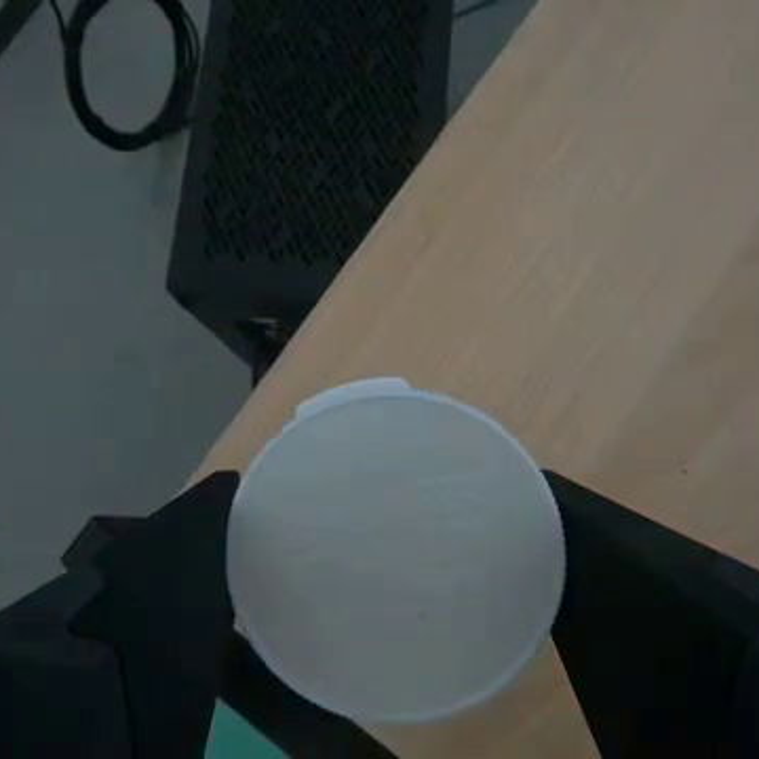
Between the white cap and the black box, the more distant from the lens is the black box.
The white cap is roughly 4.2 centimetres across.
